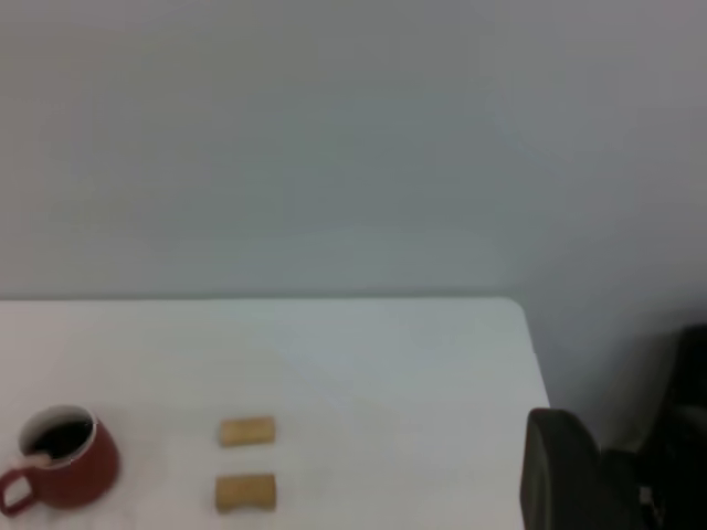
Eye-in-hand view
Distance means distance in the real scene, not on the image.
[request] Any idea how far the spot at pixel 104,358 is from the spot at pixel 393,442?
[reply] 358 millimeters
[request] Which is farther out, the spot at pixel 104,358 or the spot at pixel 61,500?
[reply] The spot at pixel 104,358
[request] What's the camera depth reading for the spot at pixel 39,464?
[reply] 614 millimeters
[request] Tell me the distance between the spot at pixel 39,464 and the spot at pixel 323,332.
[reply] 352 millimeters
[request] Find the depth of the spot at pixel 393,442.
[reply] 737 millimeters
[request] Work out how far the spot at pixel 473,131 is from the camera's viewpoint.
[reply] 683 millimeters
